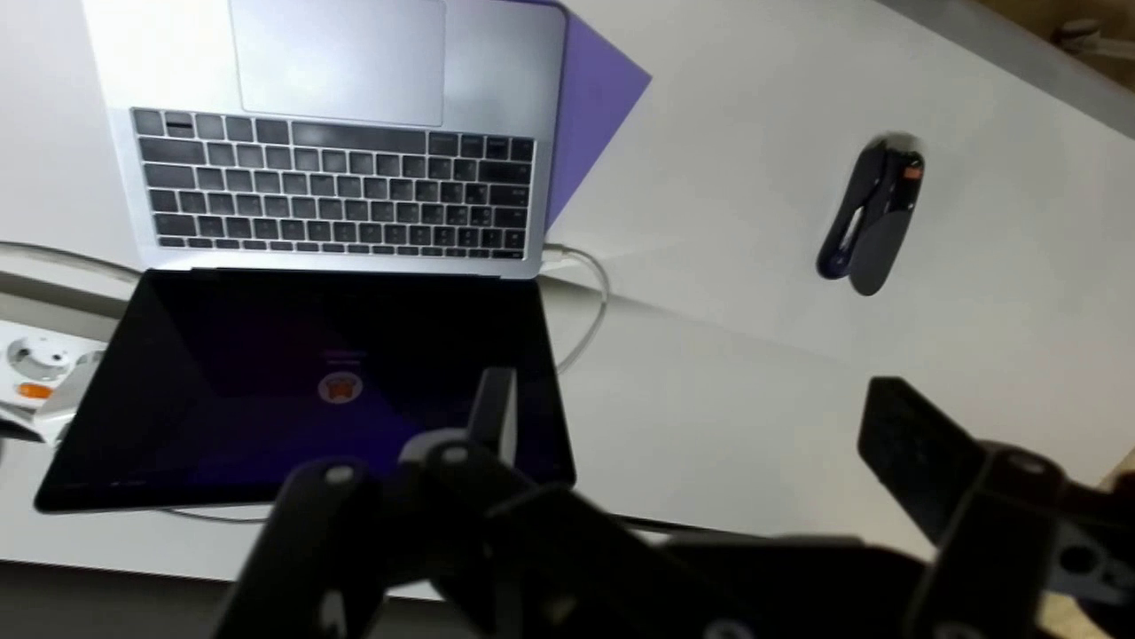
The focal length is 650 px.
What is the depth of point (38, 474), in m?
0.580
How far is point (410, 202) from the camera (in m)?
0.508
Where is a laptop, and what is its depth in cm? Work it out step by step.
Position in the image: (332, 125)
Edge pixels: (113, 139), (553, 139)
Span in pixels = 553 - 113 = 440 px
Physical span ≈ 30.6 cm
Distance = focal length * physical span / span in pixels = 650 * 30.6 / 440 = 45.2 cm
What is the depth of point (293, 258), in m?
0.512
